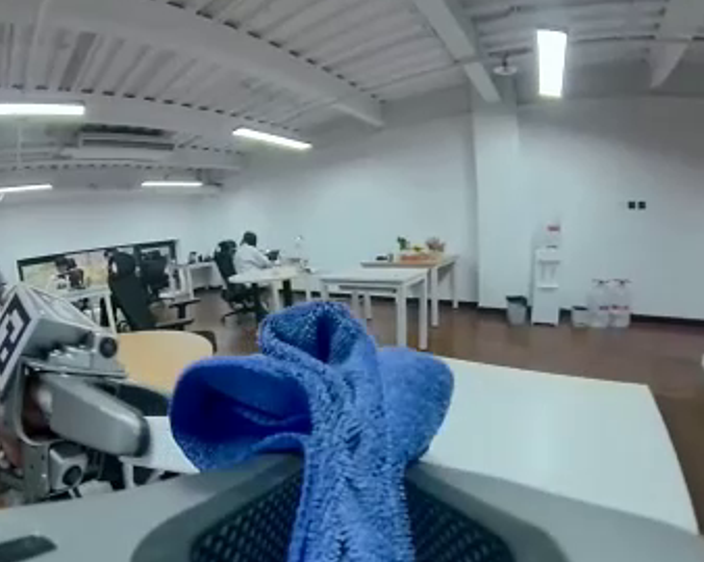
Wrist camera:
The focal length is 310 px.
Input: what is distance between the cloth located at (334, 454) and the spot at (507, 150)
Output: approx 4.11 metres
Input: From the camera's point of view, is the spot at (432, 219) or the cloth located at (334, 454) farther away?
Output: The spot at (432, 219), I'd say.
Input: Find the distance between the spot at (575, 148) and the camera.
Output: Close to 3.05 metres.
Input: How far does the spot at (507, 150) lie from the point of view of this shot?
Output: Estimated at 3.38 metres.
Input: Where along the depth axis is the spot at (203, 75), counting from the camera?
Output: Roughly 2.96 metres from the viewpoint.
